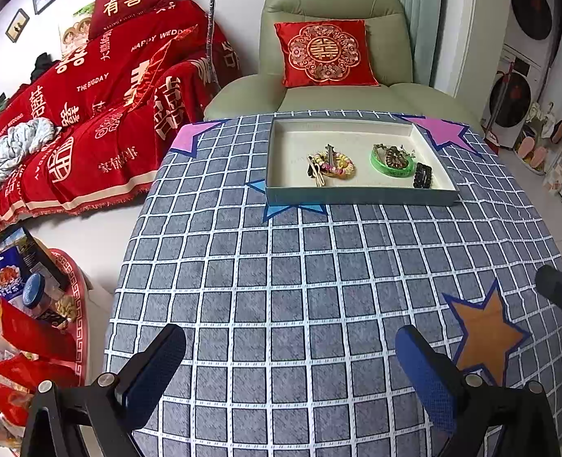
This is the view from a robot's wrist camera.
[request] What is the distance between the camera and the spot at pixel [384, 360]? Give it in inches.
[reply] It's about 8.3 inches away.
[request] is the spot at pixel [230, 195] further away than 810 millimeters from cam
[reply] Nope.
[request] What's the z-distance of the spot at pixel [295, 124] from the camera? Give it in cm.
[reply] Somewhere near 46.5 centimeters.
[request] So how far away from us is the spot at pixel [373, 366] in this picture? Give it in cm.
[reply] The camera is 20.9 centimeters from the spot at pixel [373, 366].
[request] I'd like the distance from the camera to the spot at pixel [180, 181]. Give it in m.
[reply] 0.409 meters.
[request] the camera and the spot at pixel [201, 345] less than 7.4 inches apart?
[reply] Nope.
